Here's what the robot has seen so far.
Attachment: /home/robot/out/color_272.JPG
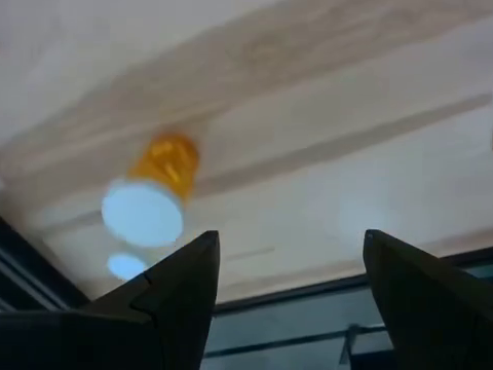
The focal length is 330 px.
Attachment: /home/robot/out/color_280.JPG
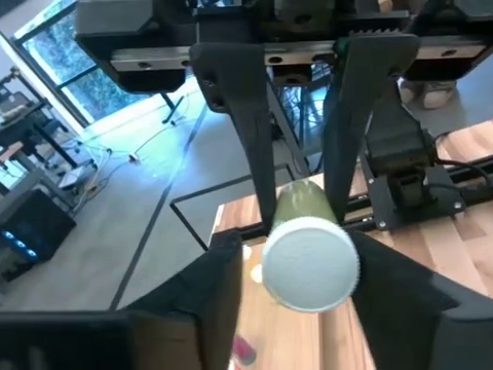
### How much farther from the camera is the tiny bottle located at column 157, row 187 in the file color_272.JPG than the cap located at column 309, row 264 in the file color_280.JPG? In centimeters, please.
9.1

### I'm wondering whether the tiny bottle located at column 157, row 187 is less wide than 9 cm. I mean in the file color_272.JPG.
yes

